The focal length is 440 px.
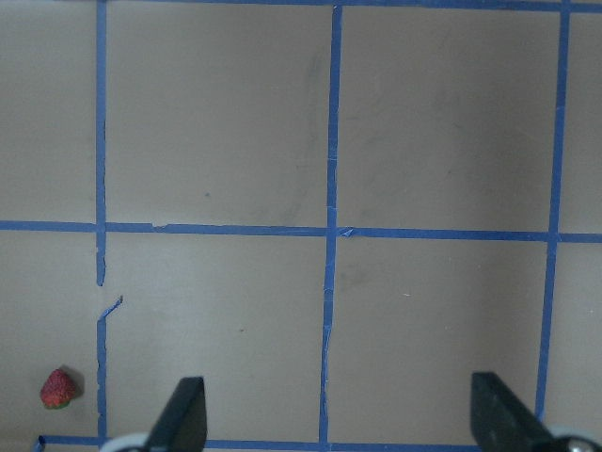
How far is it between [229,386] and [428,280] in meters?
0.245

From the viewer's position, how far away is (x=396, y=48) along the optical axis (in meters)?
0.452

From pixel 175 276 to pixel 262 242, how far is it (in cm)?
10.0

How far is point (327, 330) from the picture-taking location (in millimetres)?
472

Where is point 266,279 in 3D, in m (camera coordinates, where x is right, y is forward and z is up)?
(-0.038, 0.468, -0.055)

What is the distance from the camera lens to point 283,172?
460mm

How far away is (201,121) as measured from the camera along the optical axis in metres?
0.456

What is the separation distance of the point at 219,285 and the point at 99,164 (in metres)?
0.180

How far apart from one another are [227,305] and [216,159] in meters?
0.156

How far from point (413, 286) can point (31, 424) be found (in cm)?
44.4

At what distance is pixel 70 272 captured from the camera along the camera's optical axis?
46.5 centimetres

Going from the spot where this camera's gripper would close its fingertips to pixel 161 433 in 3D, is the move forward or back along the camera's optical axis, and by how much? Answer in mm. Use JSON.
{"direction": "back", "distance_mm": 49}

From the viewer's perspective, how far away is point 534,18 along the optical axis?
1.473 feet

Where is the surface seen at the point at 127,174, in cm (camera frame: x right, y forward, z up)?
(-18.4, 45.9, 5.6)

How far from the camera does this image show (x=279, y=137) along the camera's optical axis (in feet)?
1.502

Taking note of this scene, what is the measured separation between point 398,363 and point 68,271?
0.368 metres

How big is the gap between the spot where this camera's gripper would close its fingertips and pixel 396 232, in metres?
0.321

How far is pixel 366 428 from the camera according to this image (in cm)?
47.9

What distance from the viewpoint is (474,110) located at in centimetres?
45.6

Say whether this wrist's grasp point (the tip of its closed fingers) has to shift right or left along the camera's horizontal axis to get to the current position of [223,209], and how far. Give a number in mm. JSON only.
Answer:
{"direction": "left", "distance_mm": 96}

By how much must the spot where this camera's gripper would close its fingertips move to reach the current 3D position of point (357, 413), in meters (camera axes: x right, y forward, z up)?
(0.049, 0.318, -0.146)

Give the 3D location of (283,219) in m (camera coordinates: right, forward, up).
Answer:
(-0.020, 0.464, 0.008)
